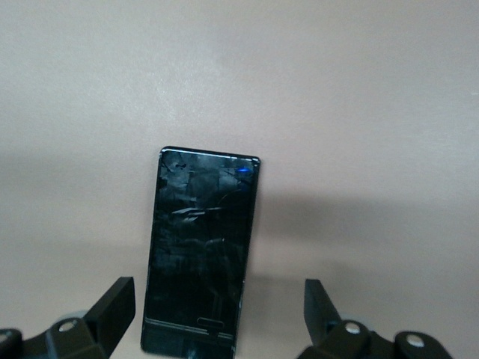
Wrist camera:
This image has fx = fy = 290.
[request] how far to the slim black phone at (200, 250) from the fingertips
Measure in m. Roughly is fine.
[reply] Approximately 0.05m.
